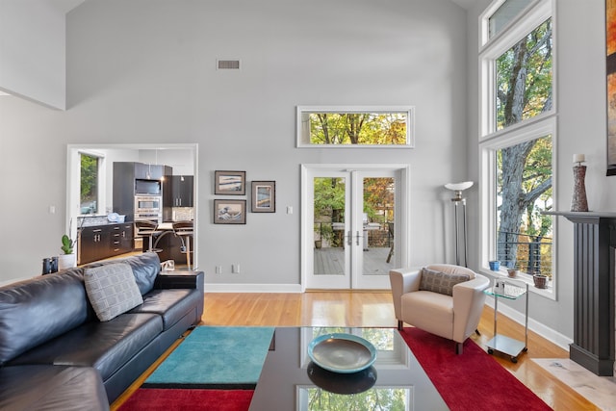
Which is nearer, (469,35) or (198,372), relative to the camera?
(198,372)

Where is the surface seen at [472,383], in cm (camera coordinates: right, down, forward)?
(129, 140, 223)

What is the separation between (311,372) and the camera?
1.78 meters

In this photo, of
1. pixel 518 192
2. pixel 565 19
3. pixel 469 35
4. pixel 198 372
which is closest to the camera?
pixel 198 372

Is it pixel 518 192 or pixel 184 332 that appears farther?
pixel 518 192

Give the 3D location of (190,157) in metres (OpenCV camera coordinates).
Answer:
(-3.89, -1.59, 9.38)

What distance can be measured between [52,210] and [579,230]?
7237 mm

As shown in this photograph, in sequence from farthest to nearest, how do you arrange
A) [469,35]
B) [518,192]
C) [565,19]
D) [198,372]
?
1. [469,35]
2. [518,192]
3. [565,19]
4. [198,372]

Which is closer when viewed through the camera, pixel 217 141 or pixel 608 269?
pixel 608 269

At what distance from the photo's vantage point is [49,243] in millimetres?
4910

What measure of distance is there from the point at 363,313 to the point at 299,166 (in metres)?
2.45

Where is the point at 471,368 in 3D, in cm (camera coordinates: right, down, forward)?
(140, 140, 245)

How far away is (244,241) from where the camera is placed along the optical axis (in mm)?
4730

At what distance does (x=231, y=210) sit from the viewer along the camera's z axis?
186 inches

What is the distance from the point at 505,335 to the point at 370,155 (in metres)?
2.99

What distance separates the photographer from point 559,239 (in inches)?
117

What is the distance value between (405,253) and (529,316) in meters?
1.74

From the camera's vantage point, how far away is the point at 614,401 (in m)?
2.05

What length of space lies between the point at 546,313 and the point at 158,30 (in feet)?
22.2

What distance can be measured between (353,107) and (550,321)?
12.5 feet

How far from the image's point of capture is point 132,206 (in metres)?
8.16

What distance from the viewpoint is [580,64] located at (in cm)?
272

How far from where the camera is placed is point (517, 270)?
141 inches
